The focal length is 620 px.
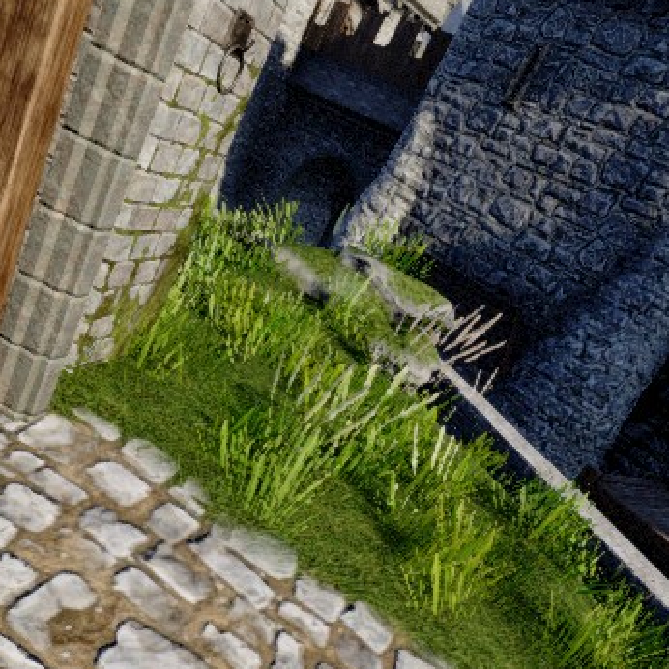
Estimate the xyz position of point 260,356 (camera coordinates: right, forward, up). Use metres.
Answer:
(-0.71, 5.76, -0.23)

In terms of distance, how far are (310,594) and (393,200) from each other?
1925cm

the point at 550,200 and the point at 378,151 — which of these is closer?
the point at 550,200

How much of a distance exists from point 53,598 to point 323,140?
28.0 m

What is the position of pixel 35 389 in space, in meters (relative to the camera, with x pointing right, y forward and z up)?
(-1.56, 3.08, -0.29)

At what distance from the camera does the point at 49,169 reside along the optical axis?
9.07ft

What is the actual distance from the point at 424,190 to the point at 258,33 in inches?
693

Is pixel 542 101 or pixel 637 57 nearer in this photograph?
pixel 637 57

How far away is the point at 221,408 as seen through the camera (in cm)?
439

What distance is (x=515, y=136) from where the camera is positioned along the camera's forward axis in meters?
19.2

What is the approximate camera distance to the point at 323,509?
389 centimetres

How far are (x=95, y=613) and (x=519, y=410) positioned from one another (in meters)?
16.2

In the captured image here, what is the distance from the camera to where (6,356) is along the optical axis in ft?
9.81

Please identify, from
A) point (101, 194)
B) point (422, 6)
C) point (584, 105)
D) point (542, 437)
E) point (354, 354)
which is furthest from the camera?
point (422, 6)

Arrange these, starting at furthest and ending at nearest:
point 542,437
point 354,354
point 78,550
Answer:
point 542,437 → point 354,354 → point 78,550

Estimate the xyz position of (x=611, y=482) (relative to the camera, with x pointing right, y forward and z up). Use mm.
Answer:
(5836, 13531, -3203)

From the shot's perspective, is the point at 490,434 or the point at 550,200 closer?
the point at 490,434

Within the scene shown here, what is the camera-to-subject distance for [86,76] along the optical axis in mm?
2654

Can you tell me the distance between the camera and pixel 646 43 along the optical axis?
679 inches

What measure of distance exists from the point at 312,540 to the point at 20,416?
176 centimetres

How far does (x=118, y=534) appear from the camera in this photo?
8.98ft

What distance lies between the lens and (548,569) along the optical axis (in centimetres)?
478

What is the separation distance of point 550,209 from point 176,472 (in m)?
16.8
